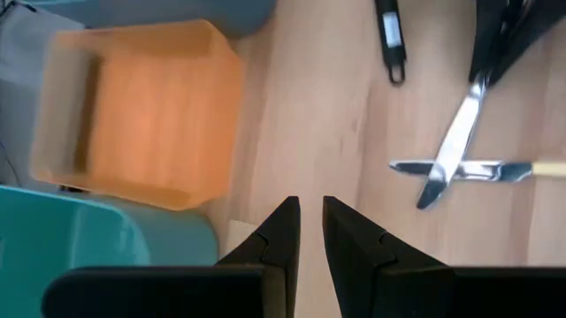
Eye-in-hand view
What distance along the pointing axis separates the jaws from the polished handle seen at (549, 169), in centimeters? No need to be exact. Around 11 centimeters
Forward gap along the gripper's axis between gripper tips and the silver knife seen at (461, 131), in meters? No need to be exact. Around 0.15 meters
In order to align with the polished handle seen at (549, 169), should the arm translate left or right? Right
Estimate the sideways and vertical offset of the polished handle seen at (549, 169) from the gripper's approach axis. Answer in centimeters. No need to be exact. 20 centimeters right, 3 centimeters down
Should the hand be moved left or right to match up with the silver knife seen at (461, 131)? Right
